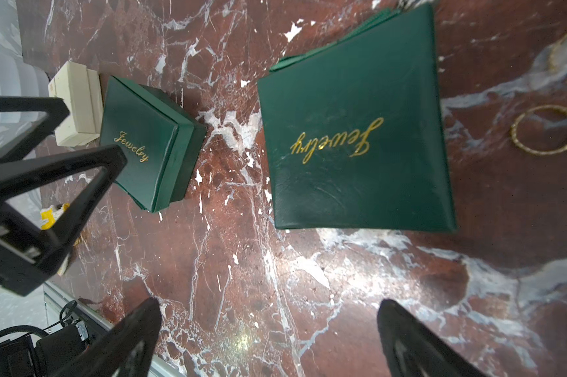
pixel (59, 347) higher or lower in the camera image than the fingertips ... lower
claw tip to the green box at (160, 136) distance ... 0.152 metres
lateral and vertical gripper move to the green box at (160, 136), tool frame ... left by 0.090 metres / up by 0.037 metres
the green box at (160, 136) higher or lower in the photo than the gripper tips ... higher
